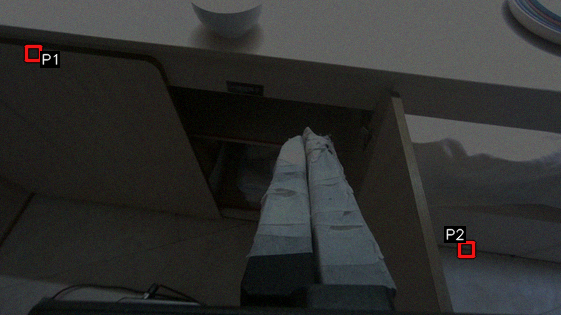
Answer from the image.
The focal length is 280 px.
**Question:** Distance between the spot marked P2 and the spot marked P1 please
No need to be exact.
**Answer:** 153 cm.

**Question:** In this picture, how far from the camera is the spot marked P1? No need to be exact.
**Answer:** 47 cm.

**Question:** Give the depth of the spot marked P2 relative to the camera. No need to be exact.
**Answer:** 122 cm.

